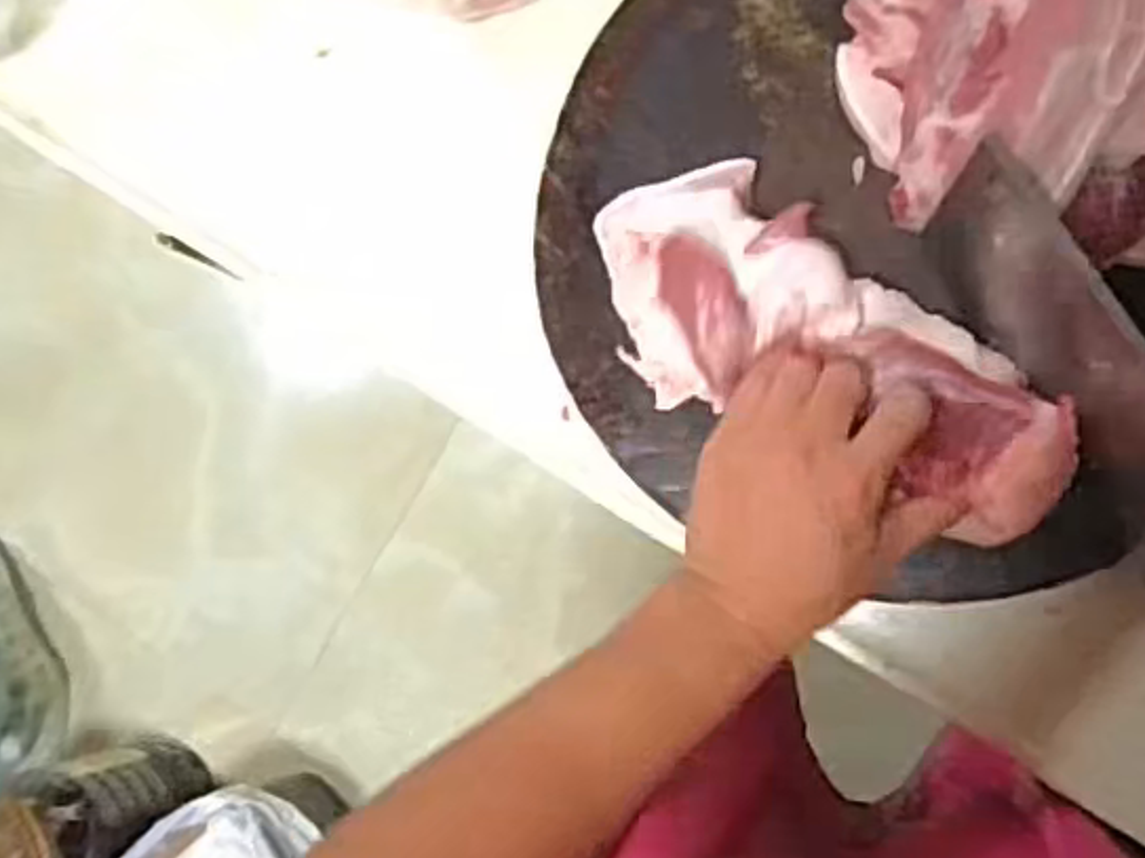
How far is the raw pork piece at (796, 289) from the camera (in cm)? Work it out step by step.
Edge pixels: (606, 204), (1030, 533)
Real size ≈ 24.4 cm
Size in pixels = sqrt((1030 - 606)^2 + (533 - 204)^2) = 537 px
Focal length ≈ 1220 px
Distance = focal length * real size / size in pixels = 1220 * 24.4 / 537 = 55.4 cm
